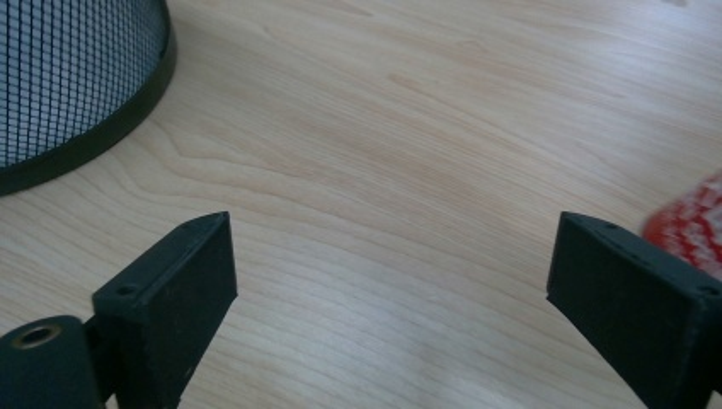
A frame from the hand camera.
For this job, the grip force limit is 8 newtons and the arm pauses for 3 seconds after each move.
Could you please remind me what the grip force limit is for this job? The grip force limit is 8 newtons.
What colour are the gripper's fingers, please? Black
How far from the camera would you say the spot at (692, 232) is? Close to 0.118 m.
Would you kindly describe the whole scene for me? The view looks down at a pale, wood-grained surface with two dark gripper fingers reaching in from the lower corners. Part of a round mesh object with a dark rim is at the top left, and a blurry red and white patterned object is partly visible at the right edge. The space between the fingers is empty.
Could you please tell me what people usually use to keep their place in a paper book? A bookmark
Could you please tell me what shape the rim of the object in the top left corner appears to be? Round, with a curved edge
